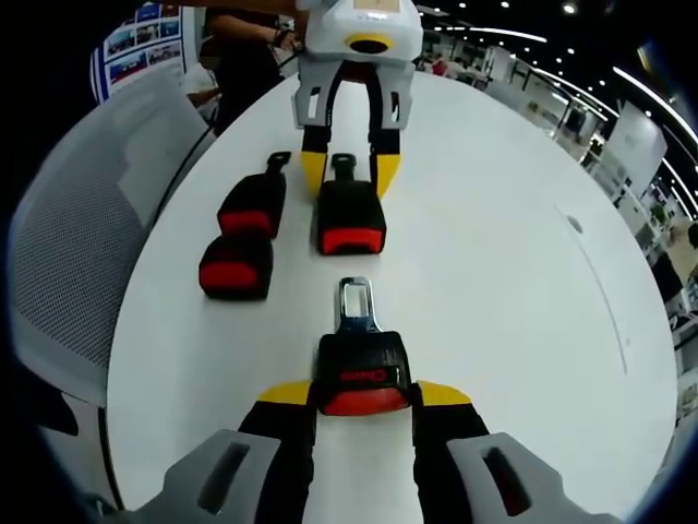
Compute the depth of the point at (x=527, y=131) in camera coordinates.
Its depth is about 57.0 cm.
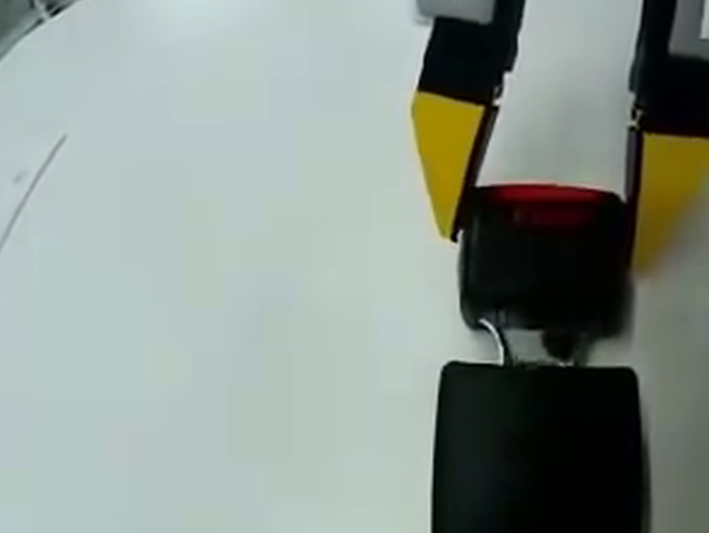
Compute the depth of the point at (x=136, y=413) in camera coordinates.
Its depth is about 18.3 cm.
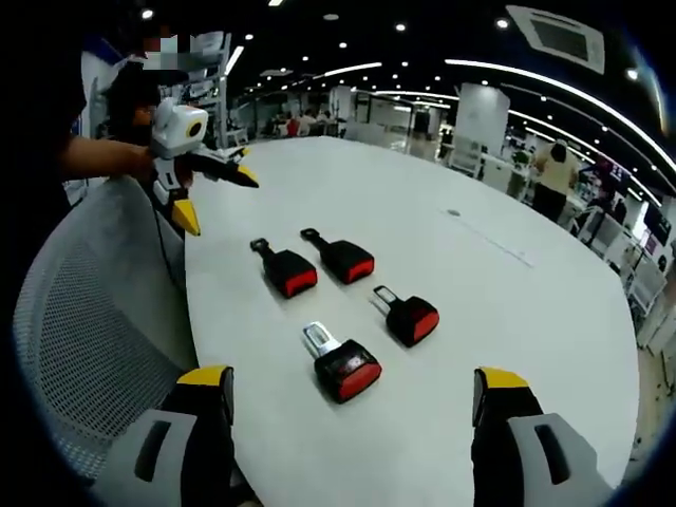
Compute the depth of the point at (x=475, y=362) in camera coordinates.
Its depth is about 21.9 cm.
